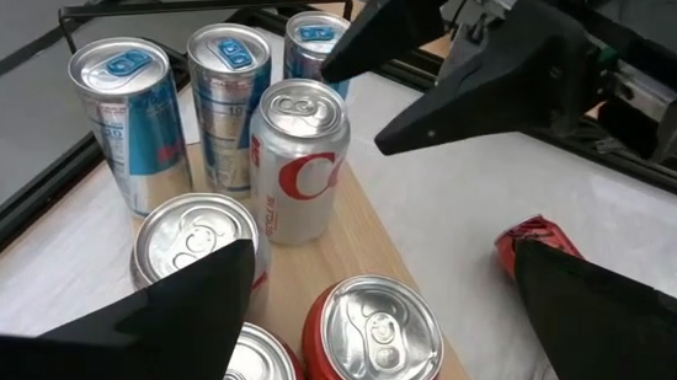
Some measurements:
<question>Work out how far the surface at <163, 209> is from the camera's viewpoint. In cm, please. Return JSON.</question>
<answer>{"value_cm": 18.8}</answer>
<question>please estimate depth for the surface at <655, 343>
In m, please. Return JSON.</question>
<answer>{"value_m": 0.062}</answer>
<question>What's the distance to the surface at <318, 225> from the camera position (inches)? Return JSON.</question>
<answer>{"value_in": 12.2}</answer>
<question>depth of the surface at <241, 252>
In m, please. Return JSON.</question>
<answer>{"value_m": 0.097}</answer>
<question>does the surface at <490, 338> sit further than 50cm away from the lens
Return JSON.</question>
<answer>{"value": false}</answer>
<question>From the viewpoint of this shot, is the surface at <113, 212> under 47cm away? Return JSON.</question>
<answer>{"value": true}</answer>
